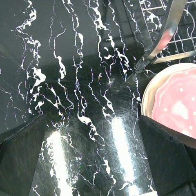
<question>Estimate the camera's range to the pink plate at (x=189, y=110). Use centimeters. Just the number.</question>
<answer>32.9</answer>
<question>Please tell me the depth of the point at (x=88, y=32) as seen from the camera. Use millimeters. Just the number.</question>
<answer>373</answer>
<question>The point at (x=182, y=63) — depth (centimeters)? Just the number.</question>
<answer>34.6</answer>
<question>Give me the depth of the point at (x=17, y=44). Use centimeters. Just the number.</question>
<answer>35.7</answer>
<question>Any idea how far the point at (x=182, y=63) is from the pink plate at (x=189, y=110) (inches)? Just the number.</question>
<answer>4.0</answer>
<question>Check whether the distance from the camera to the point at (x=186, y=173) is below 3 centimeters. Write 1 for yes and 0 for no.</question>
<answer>0</answer>
